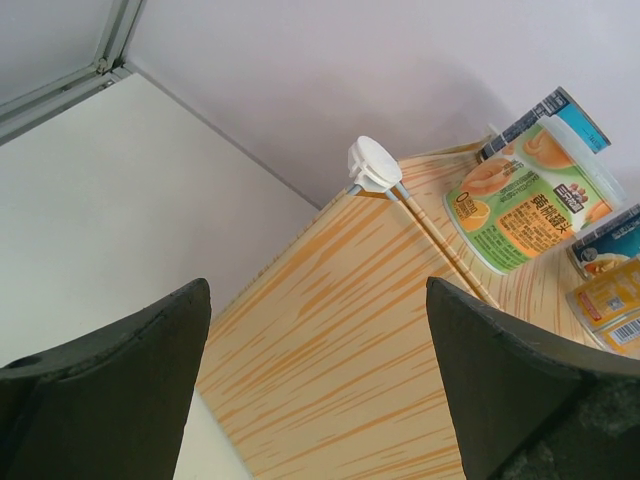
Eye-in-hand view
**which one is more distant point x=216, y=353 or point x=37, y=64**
point x=37, y=64

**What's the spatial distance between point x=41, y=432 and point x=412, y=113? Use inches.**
25.3

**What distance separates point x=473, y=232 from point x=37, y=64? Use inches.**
23.0

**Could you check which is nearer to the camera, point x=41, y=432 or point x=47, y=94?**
point x=41, y=432

